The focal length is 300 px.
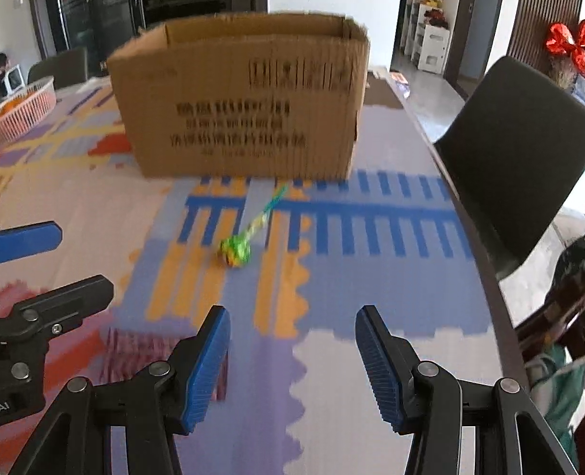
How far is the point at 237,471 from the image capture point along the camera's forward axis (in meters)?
0.136

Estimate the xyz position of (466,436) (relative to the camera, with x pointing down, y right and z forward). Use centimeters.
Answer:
(13.9, 12.0, 14.3)

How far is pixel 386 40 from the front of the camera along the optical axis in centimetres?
111.6

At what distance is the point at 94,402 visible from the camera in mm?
59

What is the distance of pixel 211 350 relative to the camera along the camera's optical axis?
0.092 meters

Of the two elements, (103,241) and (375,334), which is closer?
(375,334)

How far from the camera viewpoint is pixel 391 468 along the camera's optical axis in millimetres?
136

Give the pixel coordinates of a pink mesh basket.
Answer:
(18,109)

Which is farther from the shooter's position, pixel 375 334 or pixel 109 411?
pixel 375 334

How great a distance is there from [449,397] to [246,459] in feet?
0.468

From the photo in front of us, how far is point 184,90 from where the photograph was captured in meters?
0.219

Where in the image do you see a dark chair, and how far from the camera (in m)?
[523,152], 0.468 m

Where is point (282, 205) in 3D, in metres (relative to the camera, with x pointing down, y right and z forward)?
(-0.030, -0.009, 0.280)

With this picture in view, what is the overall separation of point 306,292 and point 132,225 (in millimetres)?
182

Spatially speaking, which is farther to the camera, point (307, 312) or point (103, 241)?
point (103, 241)

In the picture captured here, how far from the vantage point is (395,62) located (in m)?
2.973

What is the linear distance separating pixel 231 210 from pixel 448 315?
0.703 feet

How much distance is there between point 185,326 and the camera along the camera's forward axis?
200 mm

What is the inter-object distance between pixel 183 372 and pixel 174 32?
1.260ft

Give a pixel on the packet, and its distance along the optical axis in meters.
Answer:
(136, 353), 0.175 meters
